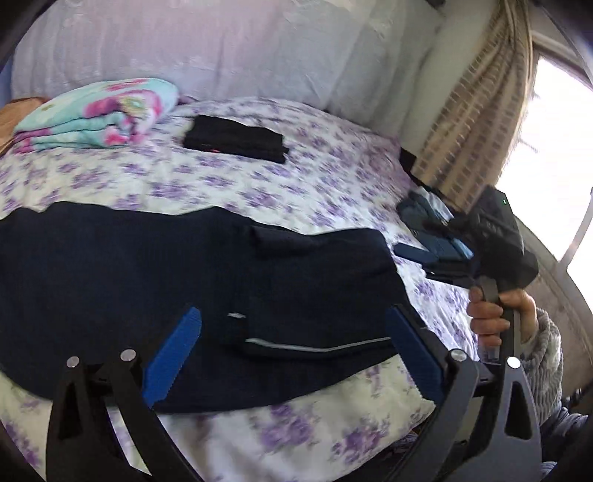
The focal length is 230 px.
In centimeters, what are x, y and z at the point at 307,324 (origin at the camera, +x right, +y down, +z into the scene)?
(1.4, 7.7, 20.8)

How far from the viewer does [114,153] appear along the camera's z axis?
1.067 feet

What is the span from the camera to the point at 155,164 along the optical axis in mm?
364

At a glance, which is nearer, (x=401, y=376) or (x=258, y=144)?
(x=401, y=376)

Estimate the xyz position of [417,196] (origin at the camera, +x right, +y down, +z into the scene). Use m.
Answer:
(0.357, -0.137, 0.574)

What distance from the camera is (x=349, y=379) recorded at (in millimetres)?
183

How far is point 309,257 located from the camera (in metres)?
0.270

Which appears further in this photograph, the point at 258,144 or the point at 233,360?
the point at 258,144

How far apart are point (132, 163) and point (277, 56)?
26.51 inches

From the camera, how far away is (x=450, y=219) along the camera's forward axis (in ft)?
0.615

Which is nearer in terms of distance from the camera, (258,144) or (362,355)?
(362,355)

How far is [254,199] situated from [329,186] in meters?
0.259

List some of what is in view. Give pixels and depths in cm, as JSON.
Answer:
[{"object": "navy pants", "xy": [193, 282], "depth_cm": 19.1}]

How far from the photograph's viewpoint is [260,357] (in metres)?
0.174

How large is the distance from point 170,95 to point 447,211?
100.5 centimetres

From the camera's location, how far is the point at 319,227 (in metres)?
0.390

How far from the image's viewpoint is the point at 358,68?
72.4 centimetres

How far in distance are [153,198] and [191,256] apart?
15.4 centimetres
